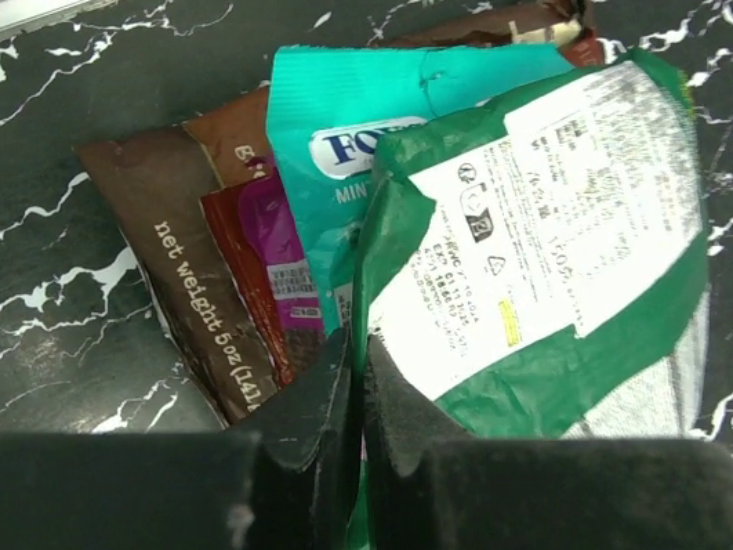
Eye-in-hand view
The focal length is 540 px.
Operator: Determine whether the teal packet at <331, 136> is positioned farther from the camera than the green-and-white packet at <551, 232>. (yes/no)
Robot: no
